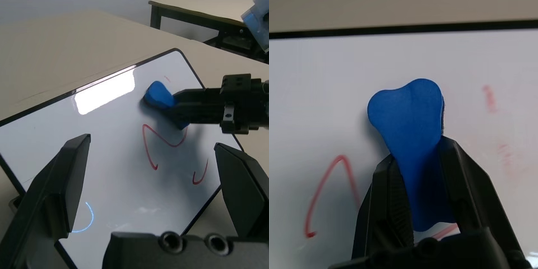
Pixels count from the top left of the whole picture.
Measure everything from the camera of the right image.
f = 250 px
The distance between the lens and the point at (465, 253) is 6.0 centimetres.
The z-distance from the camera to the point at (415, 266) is 6.1 centimetres.
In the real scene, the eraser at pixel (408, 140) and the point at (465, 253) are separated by 7.1 centimetres, point to point.
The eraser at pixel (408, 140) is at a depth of 12.5 centimetres.
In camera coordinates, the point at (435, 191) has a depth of 12.7 centimetres.
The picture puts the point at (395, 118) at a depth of 12.4 centimetres.
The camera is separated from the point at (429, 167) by 12.5 centimetres.
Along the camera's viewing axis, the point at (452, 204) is 8.4 centimetres out.
